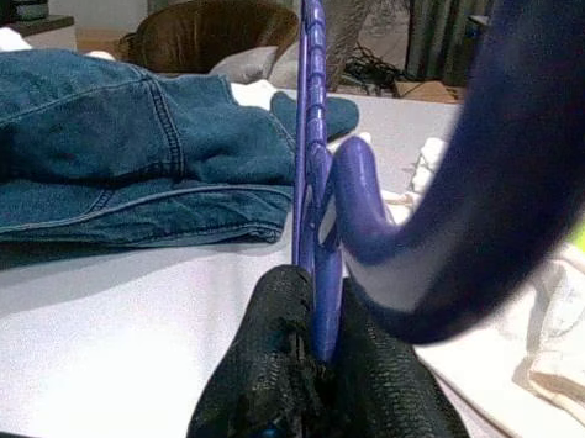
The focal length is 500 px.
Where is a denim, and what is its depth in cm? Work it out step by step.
Pixel: (37, 146)
Opposite edges: (79, 240), (85, 57)
Apparent size = √((85 − 79)² + (240 − 57)²) = 183 px
Physical size ≈ 12.6 cm
Distance = focal length × physical size ÷ apparent size = 500 × 12.6 ÷ 183 = 34.4 cm
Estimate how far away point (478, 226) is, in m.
0.057
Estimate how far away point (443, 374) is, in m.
0.259
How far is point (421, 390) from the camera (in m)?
0.064
